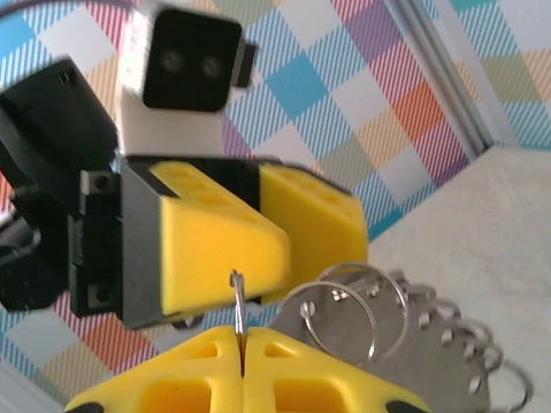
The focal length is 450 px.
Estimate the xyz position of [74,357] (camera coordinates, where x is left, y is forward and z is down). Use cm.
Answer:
(35.2, 77.3, 26.4)

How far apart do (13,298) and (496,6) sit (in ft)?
2.38

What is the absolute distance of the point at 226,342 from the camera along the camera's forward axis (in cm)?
8.4

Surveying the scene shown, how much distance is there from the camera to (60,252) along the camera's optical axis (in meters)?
0.27

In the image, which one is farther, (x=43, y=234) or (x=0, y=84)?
(x=0, y=84)

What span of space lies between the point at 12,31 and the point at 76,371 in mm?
576

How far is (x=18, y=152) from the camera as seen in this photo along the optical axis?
0.736ft

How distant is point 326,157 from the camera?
0.83 m

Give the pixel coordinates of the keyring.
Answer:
(390, 324)

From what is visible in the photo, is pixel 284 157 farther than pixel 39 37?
Yes

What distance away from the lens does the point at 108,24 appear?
0.68 m

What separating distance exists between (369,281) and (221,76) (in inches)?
4.37

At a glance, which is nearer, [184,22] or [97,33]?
[184,22]

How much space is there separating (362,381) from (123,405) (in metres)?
0.04

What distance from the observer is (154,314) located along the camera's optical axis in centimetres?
13.5

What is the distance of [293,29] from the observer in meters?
0.77

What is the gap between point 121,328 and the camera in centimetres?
78.8

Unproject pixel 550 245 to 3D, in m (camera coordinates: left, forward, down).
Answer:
(-0.340, 0.593, 0.047)
